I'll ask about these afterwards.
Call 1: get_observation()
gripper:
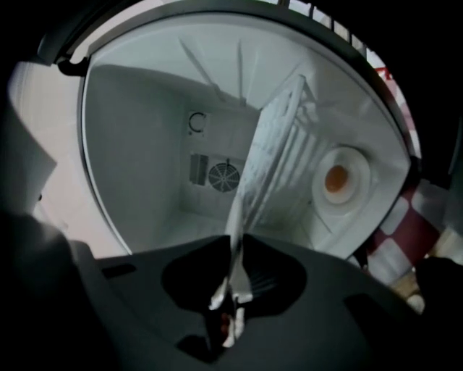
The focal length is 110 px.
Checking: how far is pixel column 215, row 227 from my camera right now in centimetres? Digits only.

33.6

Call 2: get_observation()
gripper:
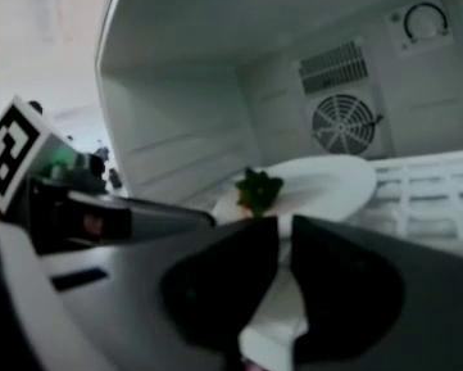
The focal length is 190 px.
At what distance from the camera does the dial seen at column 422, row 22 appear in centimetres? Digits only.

8.0

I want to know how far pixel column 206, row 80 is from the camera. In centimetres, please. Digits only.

27.1

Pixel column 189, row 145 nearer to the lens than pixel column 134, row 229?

no

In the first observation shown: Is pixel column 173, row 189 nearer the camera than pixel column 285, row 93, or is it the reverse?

pixel column 285, row 93

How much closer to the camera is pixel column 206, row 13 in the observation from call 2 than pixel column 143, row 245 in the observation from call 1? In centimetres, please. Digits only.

5.6

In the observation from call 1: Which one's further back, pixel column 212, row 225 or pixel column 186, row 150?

pixel column 212, row 225

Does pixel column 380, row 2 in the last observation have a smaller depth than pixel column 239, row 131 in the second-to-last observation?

yes

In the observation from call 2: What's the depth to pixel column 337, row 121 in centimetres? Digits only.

19.9

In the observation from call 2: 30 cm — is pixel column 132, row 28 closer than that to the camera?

yes

